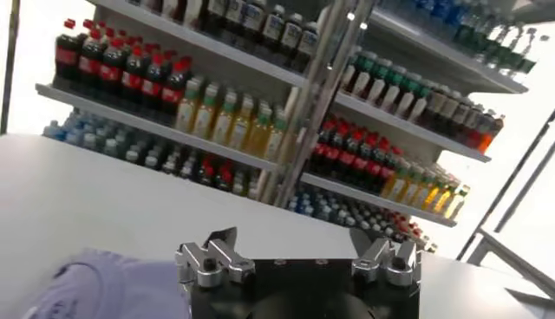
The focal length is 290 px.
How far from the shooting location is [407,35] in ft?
3.683

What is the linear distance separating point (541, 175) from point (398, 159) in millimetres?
1678

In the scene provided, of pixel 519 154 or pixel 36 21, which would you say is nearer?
pixel 36 21

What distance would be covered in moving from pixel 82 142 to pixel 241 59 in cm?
68.1

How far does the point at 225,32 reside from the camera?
1.040 meters

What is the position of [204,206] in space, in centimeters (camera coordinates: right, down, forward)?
(-13.9, 8.1, 54.4)

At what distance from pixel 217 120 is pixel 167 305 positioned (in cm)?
86.9

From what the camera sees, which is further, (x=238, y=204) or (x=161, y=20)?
(x=161, y=20)

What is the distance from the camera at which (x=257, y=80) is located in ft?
4.677

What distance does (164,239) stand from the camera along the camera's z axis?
42.5cm

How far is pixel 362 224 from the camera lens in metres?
1.357

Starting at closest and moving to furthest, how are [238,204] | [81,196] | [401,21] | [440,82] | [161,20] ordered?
[81,196] → [238,204] → [161,20] → [401,21] → [440,82]

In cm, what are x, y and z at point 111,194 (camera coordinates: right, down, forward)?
(-27.4, 5.0, 47.0)

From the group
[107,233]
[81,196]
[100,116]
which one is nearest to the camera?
[107,233]

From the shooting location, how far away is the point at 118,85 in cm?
102.9

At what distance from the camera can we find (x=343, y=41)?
971 mm

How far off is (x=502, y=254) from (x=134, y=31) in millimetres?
1840

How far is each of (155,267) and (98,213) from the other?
13.2 centimetres

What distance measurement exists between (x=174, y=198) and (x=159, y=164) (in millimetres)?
721

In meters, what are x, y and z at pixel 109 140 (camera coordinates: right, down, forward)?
(-0.644, -0.089, 1.091)

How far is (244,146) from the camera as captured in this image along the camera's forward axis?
117.5 cm

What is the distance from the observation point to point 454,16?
3.829 ft

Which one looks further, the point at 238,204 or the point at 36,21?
the point at 36,21
